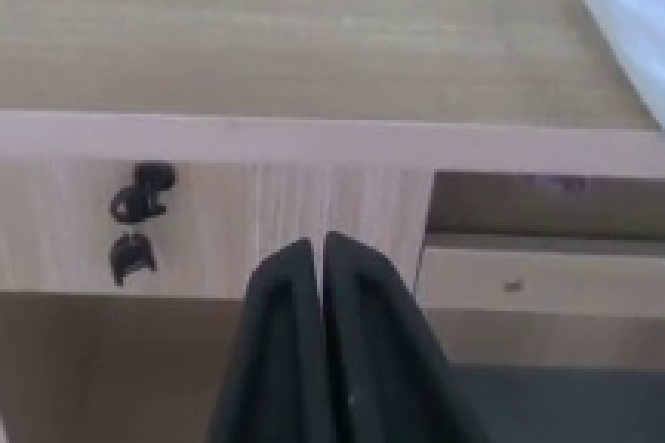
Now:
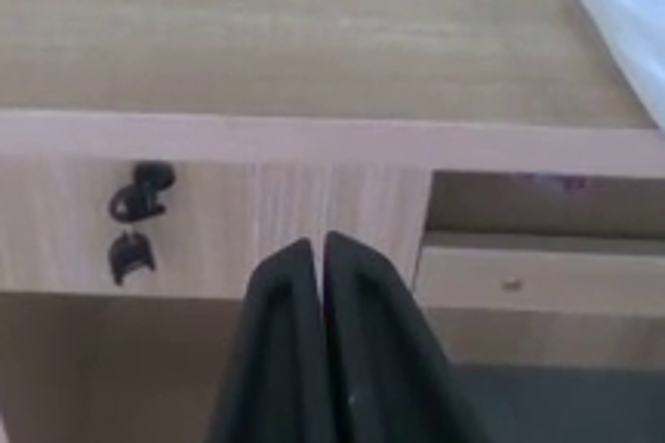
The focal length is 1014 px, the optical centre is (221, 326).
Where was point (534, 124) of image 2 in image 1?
[536, 125]
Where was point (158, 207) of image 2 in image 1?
[159, 208]
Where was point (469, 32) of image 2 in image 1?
[471, 32]
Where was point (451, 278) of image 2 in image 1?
[452, 279]
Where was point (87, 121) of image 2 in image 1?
[89, 121]
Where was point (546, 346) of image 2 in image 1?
[546, 346]
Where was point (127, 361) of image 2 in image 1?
[127, 361]
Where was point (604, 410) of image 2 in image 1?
[605, 411]
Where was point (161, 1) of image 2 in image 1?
[162, 1]
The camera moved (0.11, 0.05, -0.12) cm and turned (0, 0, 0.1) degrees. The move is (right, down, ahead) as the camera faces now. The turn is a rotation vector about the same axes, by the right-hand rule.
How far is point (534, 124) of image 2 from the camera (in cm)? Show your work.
In image 1: (536, 125)
Lens distortion: small
Without the rotation = (536, 125) rotated by (0, 0, -0.1) degrees = (536, 124)
Disparity in x = 536 - 534 = 2 px, too small to triangulate
Estimated depth ~ 50.1 cm
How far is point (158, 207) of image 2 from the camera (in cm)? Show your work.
In image 1: (159, 208)
Lens distortion: small
Without the rotation = (159, 208) rotated by (0, 0, -0.1) degrees = (159, 208)
Disparity in x = 159 - 158 = 1 px, too small to triangulate
Estimated depth ~ 54.5 cm
